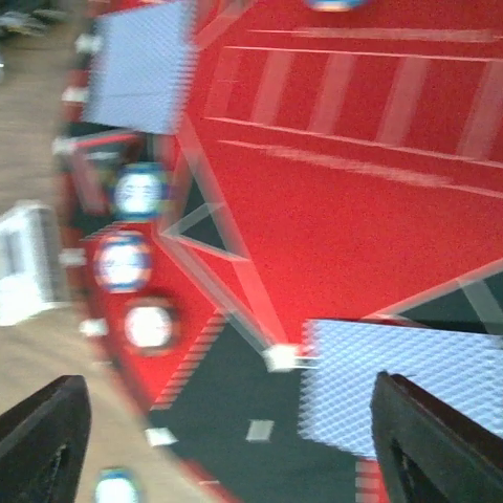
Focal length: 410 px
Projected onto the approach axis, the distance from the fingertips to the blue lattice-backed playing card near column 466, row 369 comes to 69 millimeters.
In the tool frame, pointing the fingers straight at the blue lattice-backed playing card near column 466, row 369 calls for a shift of 105 millimeters to the right and 51 millimeters down.
